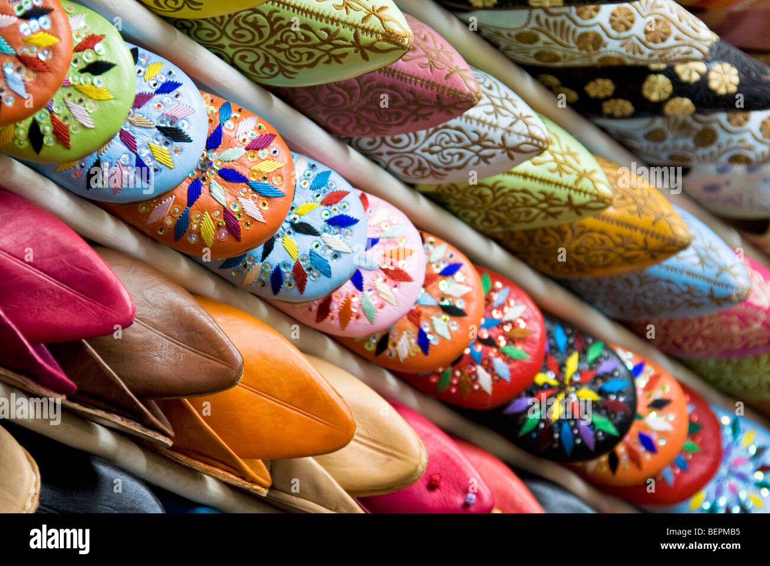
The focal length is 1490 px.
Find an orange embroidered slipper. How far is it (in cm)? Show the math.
Position in the image: (223, 189)
Edge pixels: (162, 242), (279, 137)
Apparent size = √((279 - 162)² + (242 - 137)²) = 157 px
True size ≈ 9.0 cm
Depth = focal length × true size / apparent size = 1490 × 9.0 / 157 = 85.4 cm
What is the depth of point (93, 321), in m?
0.790
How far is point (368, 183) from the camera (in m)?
0.964
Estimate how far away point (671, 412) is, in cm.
114.2
